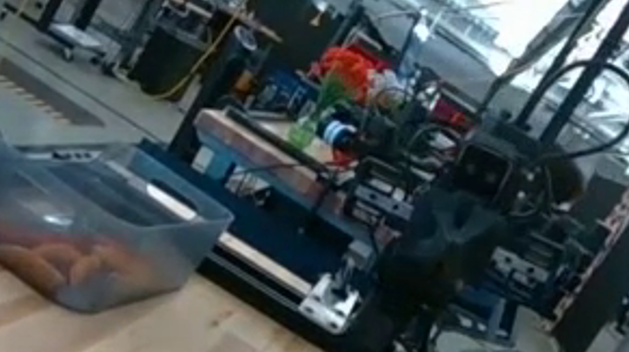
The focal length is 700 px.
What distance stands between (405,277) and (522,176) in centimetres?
18.5

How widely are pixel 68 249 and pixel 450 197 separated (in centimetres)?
29.5

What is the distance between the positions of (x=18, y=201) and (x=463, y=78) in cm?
453.7

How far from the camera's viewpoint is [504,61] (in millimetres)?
4767

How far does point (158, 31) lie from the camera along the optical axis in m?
5.53

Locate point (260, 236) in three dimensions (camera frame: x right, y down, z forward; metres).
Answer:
(-0.124, 0.151, 1.752)

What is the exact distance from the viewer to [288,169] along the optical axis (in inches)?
70.60

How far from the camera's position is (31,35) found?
18.356 feet

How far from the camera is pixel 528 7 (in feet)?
15.41

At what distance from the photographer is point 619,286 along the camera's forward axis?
4.64 m

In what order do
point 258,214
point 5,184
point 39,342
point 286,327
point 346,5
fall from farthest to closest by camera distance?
point 346,5 > point 258,214 > point 286,327 > point 5,184 > point 39,342

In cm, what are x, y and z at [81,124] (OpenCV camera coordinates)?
(-132.2, -28.1, 441.2)

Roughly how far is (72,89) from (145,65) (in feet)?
2.38

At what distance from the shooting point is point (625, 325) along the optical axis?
15.648 feet

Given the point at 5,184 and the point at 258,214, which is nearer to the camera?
the point at 5,184

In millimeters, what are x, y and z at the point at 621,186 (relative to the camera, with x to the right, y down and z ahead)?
(2257, 63, 4897)

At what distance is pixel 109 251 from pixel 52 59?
5.30 m

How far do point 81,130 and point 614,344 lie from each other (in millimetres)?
3801

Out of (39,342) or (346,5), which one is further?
(346,5)

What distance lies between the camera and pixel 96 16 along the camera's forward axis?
223.16 inches

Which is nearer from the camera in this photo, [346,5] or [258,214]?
[258,214]

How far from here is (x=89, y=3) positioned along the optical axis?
18.000ft

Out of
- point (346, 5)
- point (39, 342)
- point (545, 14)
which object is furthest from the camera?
point (346, 5)
